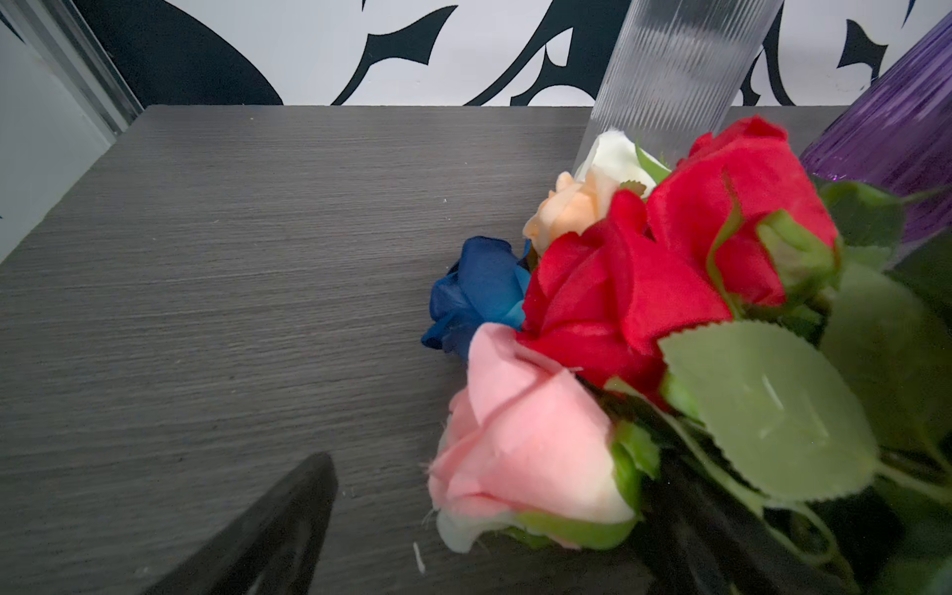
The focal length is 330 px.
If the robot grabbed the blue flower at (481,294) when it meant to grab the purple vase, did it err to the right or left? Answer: left
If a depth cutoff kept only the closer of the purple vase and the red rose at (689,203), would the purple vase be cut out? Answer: yes
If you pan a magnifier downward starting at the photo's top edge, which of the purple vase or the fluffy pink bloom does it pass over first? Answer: the purple vase
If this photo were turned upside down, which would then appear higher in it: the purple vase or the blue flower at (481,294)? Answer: the blue flower
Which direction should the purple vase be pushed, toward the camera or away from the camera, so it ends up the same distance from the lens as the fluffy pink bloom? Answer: toward the camera
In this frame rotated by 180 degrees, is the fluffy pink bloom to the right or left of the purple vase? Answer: right
